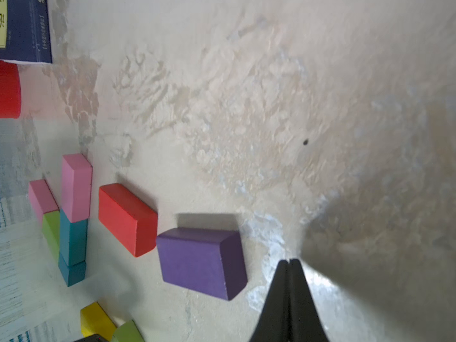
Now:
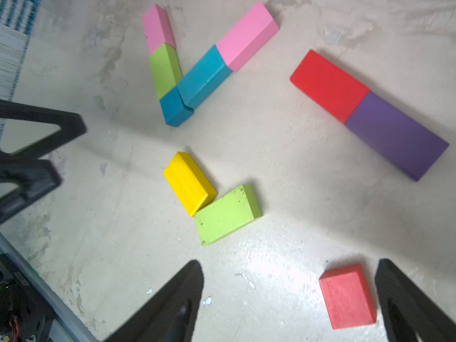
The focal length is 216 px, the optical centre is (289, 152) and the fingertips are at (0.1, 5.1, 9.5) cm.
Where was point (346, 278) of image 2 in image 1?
out of view
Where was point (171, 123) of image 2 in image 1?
[72, 282]
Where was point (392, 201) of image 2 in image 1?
[201, 308]
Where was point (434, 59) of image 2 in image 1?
[170, 154]
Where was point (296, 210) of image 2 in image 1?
[159, 334]
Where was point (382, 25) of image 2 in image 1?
[134, 135]
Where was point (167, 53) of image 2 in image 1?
[48, 222]
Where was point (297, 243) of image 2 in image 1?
out of view
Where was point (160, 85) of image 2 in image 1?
[53, 253]
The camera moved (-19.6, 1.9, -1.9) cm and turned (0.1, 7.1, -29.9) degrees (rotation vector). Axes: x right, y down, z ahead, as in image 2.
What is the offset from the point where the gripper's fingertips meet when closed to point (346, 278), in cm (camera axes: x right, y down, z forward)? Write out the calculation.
Same point in image 1: out of view, so can't triangulate
Depth by eye ≈ 15.1 cm
Right of the camera ≈ 4.0 cm
Down from the camera ≈ 8.2 cm
From the fingertips = (right, down, depth) − fingertips = (4.0, 8.2, 15.1) − (0.1, 5.1, 9.5) = (3.9, 3.1, 5.6) cm
Between the fingers? no
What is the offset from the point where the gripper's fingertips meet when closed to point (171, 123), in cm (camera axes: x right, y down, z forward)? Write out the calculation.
Same point in image 1: (72, 282)
Lens distortion: small
With the camera's turn undone = (72, 282) rotated by (-0.1, -7.1, 29.9) degrees = (-35, 150)
Parallax in x = -35 − 171 = -206 px
Pixels from centre = -35 − 289 = -324 px
Depth = (focal length × move right − pixels from centre × move ahead) ÷ parallax = (216 × (-19.6) − (-324) × (-1.9)) ÷ (-206) = (-4233.6 − 615.6) ÷ (-206) = -4849.2 ÷ (-206) = 23.5 cm
Right of the camera ≈ -12.8 cm
Down from the camera ≈ -3.0 cm
From the fingertips = (right, down, depth) − fingertips = (-12.8, -3.0, 23.5) − (0.1, 5.1, 9.5) = (-12.9, -8.1, 14.0) cm
Between the fingers? no
